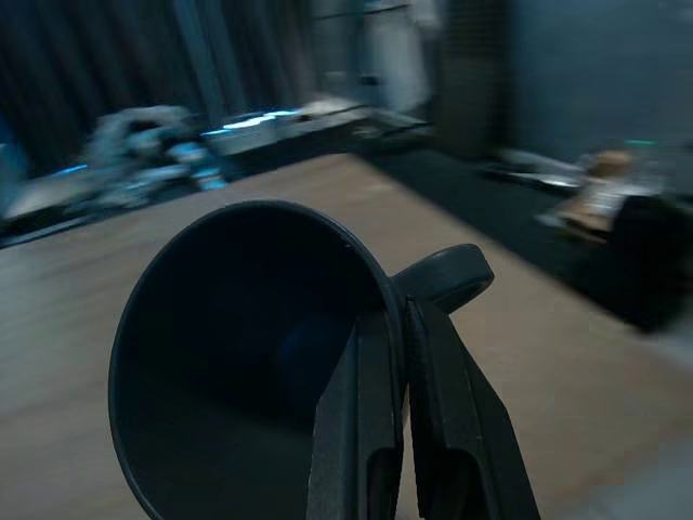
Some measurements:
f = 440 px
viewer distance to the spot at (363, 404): 7 cm.
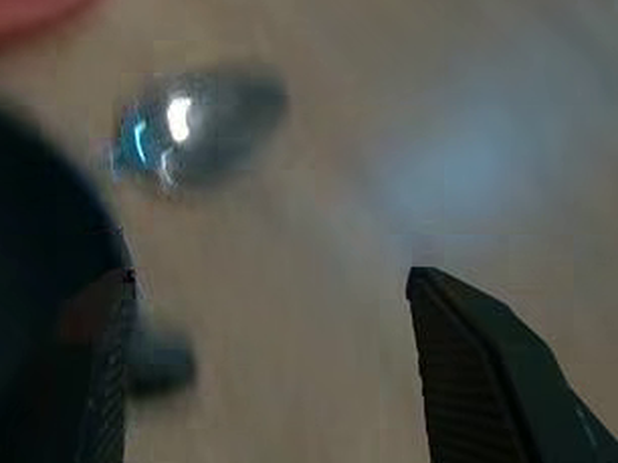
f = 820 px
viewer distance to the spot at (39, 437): 7 cm.
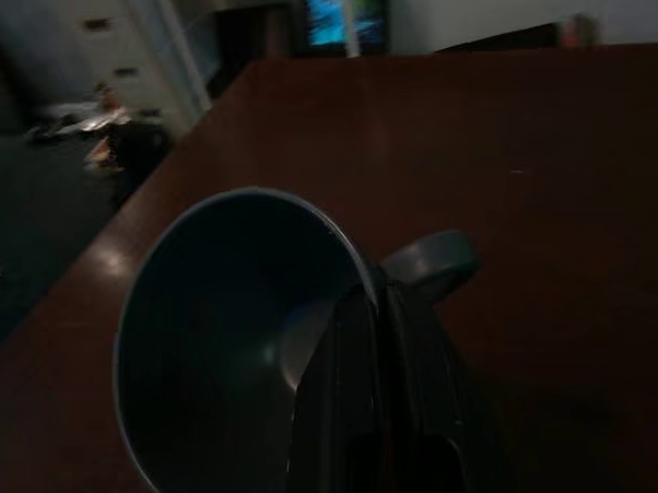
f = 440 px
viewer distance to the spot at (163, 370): 14 cm.
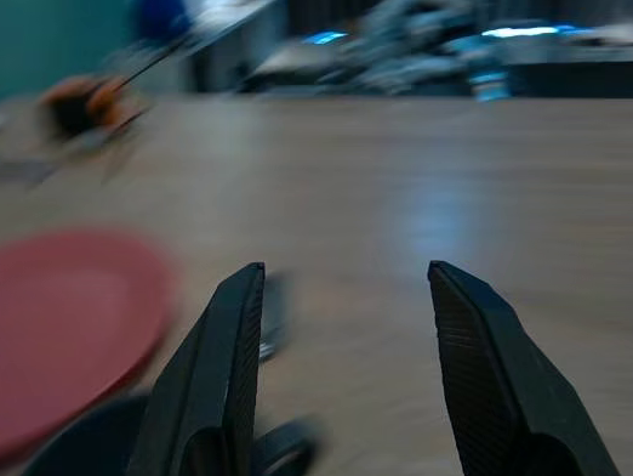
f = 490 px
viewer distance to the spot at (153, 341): 30 cm.
